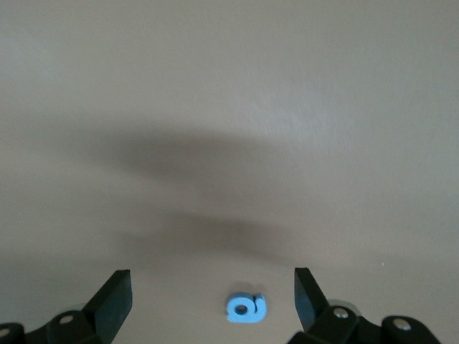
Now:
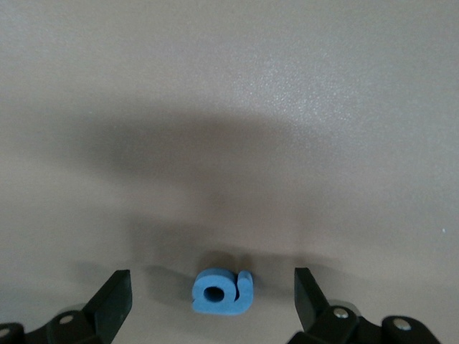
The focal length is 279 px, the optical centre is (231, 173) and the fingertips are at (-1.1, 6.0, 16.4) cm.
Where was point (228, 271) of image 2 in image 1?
[249, 294]
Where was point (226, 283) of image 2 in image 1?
[248, 302]
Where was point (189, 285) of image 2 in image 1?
[224, 304]
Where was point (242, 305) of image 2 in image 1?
[259, 316]
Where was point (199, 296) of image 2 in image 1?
[231, 311]
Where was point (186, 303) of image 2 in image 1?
[222, 316]
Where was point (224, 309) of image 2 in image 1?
[248, 319]
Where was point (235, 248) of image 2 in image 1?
[252, 280]
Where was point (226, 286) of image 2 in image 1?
[248, 304]
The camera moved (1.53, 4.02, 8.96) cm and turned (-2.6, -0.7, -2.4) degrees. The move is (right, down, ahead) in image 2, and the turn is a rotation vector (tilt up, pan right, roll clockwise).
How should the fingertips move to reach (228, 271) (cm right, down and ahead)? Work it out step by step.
Match in image 1: (249, 294)
Lens distortion: small
Corrected for the turn = (249, 294) rotated by (2.6, 0.7, 2.4) degrees = (247, 280)
Shift in x = 247 - 228 = 19 px
Pixels from centre = 247 - 231 = 16 px
Depth = (focal length * move right - pixels from centre * move ahead) / shift = (279 * 1.53 - 16 * 8.96) / 19 = (426.87 - 143.36) / 19 = 283.51 / 19 = 14.9 cm
Right of the camera = (x - centre x) * depth / focal length = (228 - 231) * 14.9 / 279 = -0.2 cm
Down from the camera = (y - centre y) * depth / focal length = (271 - 173) * 14.9 / 279 = 5.2 cm
Offset = (right, down, depth) - fingertips = (-0.2, 5.2, 14.9) - (-1.1, 6.0, 16.4) = (0.9, -0.8, -1.5) cm
If I closed now, would that point be between the fingertips? yes
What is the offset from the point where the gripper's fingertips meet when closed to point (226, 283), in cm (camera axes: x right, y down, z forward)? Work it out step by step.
Match in image 1: (248, 302)
Lens distortion: small
Corrected for the turn = (248, 302) rotated by (2.6, 0.7, 2.4) degrees = (246, 288)
Shift in x = 246 - 226 = 20 px
Pixels from centre = 246 - 231 = 15 px
Depth = (focal length * move right - pixels from centre * move ahead) / shift = (279 * 1.53 - 15 * 8.96) / 20 = (426.87 - 134.4) / 20 = 292.47 / 20 = 14.6 cm
Right of the camera = (x - centre x) * depth / focal length = (226 - 231) * 14.6 / 279 = -0.3 cm
Down from the camera = (y - centre y) * depth / focal length = (283 - 173) * 14.6 / 279 = 5.8 cm
Offset = (right, down, depth) - fingertips = (-0.3, 5.8, 14.6) - (-1.1, 6.0, 16.4) = (0.8, -0.2, -1.8) cm
If I closed now, would that point be between the fingertips? yes
